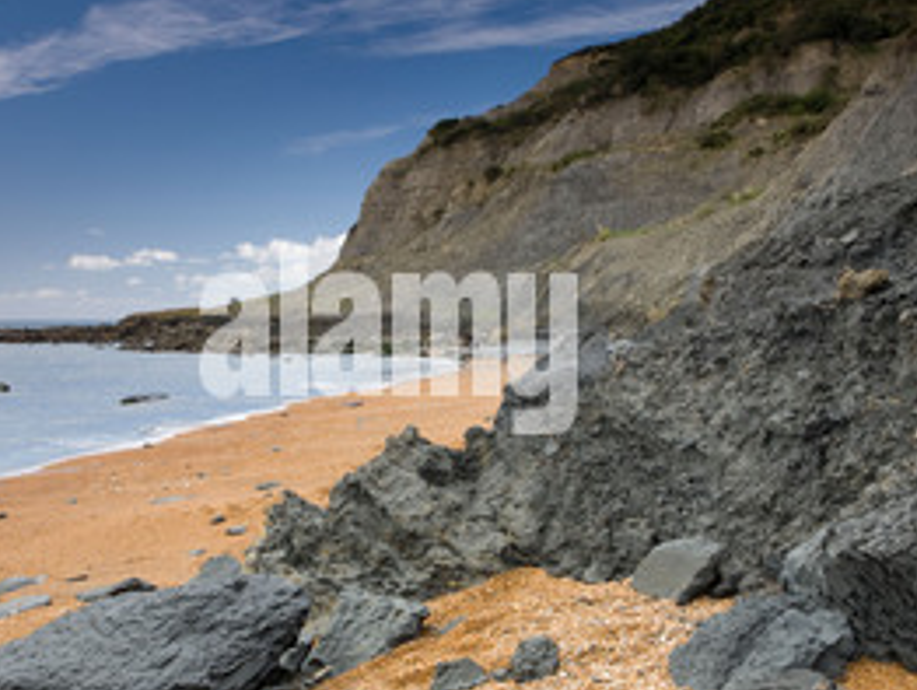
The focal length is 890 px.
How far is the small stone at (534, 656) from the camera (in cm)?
441.0
